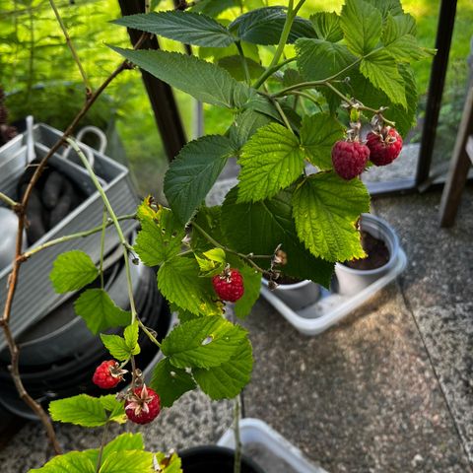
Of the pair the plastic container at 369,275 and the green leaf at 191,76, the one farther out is the plastic container.
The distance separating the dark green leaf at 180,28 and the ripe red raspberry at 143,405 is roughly ten inches.
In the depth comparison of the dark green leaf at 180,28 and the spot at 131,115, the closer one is the dark green leaf at 180,28.
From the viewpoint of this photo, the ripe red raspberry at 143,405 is eighteen inches away.
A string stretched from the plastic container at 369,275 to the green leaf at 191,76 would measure twenty-two inches.
